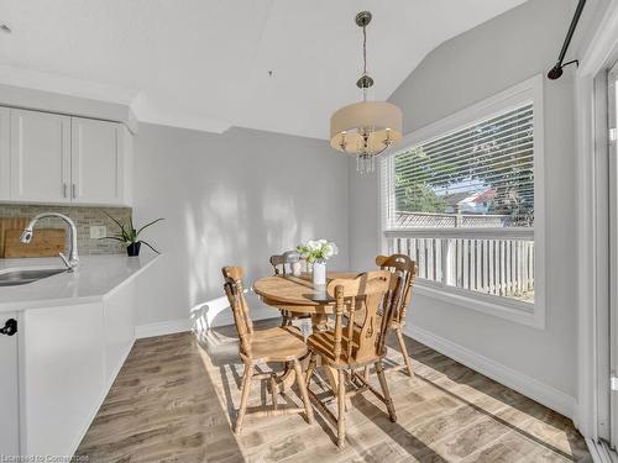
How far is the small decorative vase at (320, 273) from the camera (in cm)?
218.6
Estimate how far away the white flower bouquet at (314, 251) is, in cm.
218.0
